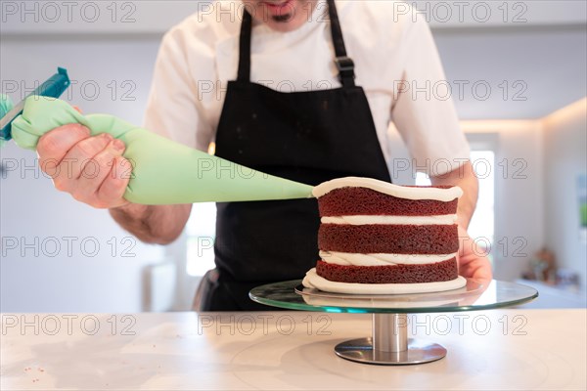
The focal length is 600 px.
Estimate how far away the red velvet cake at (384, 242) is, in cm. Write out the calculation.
Edges: (302, 281), (466, 281)
Real span ≈ 23.2 cm
Span in pixels = 466 − 302 = 164 px
Depth = focal length × real span ÷ span in pixels = 600 × 23.2 ÷ 164 = 84.9 cm
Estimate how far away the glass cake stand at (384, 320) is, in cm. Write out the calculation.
Edges: (248, 295), (537, 295)
Real span ≈ 37.6 cm
Span in pixels = 537 − 248 = 289 px
Depth = focal length × real span ÷ span in pixels = 600 × 37.6 ÷ 289 = 78.1 cm
